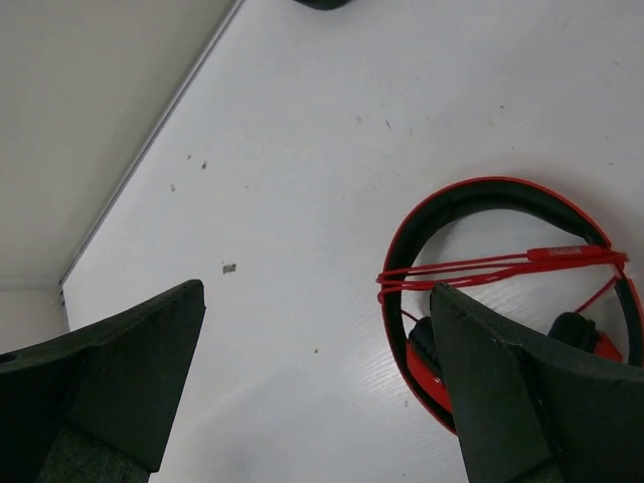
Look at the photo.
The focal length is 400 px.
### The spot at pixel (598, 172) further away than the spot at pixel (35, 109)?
no

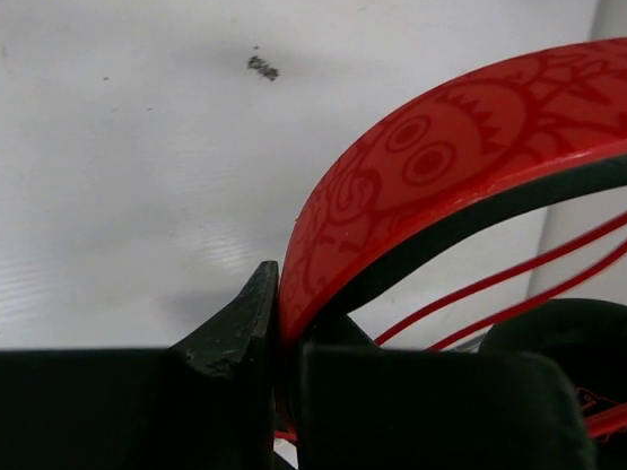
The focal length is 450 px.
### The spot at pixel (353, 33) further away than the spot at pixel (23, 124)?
yes

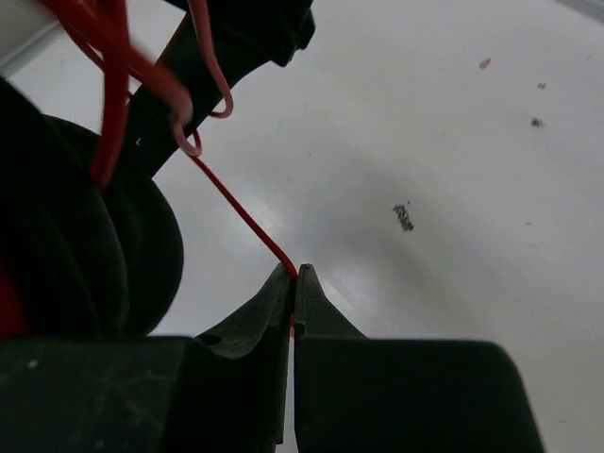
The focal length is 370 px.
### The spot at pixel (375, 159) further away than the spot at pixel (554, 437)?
yes

